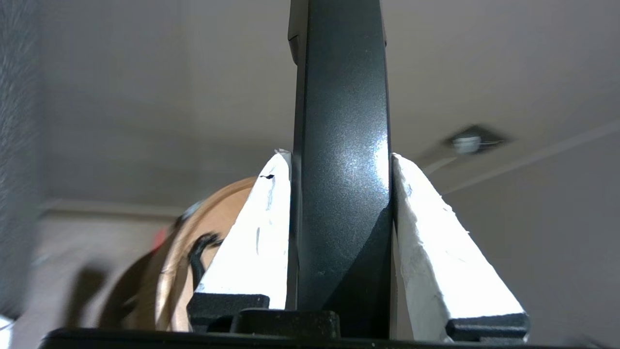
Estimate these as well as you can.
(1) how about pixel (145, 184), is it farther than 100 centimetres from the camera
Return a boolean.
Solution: False
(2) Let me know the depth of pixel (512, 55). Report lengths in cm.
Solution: Somewhere near 53.7 centimetres.
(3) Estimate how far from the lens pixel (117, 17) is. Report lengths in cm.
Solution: Somewhere near 31.8 centimetres.
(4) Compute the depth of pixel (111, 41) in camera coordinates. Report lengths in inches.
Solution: About 13.4 inches from the camera.
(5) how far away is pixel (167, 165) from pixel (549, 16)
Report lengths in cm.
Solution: Roughly 67.4 centimetres.
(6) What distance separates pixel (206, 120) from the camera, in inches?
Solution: Maybe 19.9 inches.
